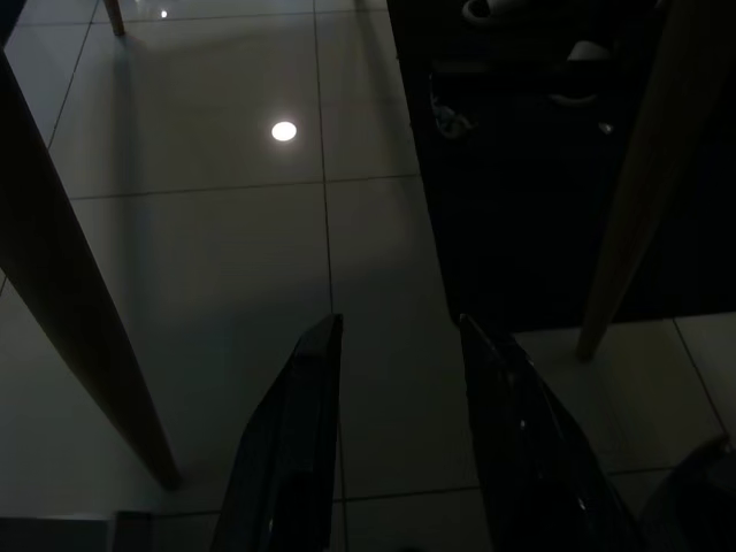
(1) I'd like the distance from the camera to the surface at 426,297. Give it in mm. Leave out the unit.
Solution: 815
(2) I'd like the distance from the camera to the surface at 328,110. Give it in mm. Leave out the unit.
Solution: 1015
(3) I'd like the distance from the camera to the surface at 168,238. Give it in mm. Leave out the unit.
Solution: 854
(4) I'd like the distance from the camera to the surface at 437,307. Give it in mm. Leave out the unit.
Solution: 806
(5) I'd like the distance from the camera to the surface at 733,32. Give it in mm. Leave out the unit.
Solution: 309
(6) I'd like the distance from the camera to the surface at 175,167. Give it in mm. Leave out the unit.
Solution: 928
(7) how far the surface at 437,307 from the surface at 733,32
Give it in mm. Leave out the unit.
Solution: 558
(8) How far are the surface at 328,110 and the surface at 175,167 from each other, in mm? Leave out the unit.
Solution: 347
